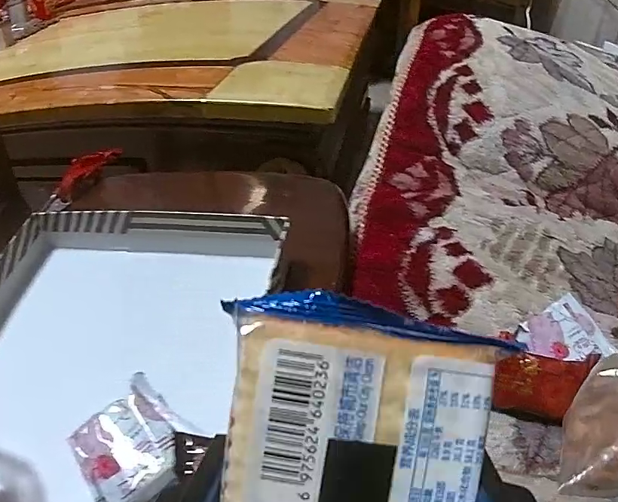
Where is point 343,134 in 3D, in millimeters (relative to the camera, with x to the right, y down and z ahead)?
(47, -167, 647)

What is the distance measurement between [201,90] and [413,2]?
3.317 feet

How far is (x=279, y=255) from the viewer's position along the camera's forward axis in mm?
293

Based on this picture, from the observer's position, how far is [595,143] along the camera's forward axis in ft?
1.474

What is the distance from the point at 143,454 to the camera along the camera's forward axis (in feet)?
0.663

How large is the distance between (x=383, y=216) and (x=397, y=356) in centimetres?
33.6

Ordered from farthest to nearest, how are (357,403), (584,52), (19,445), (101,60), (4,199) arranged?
(101,60), (584,52), (4,199), (19,445), (357,403)

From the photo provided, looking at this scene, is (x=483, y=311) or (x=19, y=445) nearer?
(x=19, y=445)

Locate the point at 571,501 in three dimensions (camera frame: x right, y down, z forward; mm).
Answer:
(151, 140, 206)

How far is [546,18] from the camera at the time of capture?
1253 mm

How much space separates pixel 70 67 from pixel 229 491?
865 mm

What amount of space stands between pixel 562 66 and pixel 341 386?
615 mm

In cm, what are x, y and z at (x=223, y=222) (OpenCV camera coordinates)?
(-6.1, -2.1, 32.6)

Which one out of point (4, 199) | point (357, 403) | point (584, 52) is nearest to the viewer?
point (357, 403)

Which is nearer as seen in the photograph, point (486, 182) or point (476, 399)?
point (476, 399)

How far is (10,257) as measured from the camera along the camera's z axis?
0.314 metres

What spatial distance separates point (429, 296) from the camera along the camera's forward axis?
32.8 cm

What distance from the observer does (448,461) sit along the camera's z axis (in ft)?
0.283

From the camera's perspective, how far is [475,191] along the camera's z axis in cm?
45.6

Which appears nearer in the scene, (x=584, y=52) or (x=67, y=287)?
(x=67, y=287)

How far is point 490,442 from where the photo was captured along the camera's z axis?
230mm

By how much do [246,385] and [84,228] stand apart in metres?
0.308

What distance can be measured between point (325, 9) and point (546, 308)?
3.059ft
